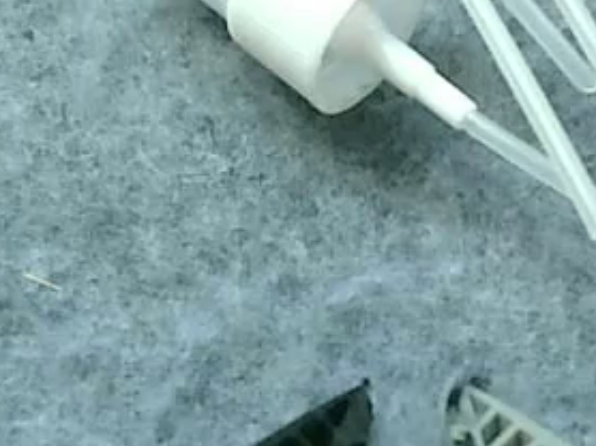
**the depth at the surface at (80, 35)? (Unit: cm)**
The depth is 15.7 cm.

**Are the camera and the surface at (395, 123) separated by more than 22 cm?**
no

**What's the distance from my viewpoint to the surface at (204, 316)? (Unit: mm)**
Maybe 146 mm.

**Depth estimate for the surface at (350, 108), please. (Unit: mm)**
Looks like 143 mm.

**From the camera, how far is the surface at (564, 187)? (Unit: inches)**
5.2 in from the camera.

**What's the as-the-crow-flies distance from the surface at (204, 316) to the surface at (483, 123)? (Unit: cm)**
About 5.0 cm, straight-line.

